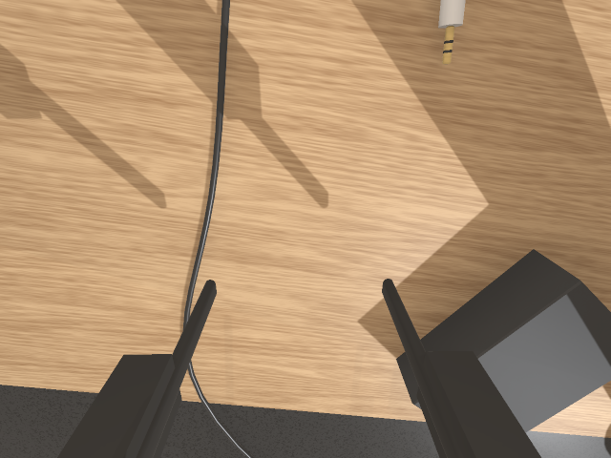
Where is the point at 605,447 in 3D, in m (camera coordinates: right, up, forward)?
(0.232, -0.169, 0.248)

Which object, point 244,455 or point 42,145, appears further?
point 244,455

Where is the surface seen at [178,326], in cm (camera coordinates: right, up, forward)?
(-7.7, -5.9, 19.5)

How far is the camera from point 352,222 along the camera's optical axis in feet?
0.560

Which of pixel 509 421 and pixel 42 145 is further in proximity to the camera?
pixel 42 145

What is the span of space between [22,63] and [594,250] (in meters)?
0.299

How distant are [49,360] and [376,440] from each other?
0.231 m

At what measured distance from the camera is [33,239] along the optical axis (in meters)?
0.171

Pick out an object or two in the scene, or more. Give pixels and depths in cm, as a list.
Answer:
- box [530,339]: 16.0 cm

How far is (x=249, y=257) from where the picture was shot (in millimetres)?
177

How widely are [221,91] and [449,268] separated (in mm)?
151

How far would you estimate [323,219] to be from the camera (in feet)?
0.557

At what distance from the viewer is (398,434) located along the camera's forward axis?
0.238 metres

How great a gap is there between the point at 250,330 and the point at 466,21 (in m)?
0.192

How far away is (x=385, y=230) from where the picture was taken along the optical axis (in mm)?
173

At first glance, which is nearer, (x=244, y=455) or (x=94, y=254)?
(x=94, y=254)

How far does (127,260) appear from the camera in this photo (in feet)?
0.580

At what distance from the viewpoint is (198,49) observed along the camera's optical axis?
138 millimetres
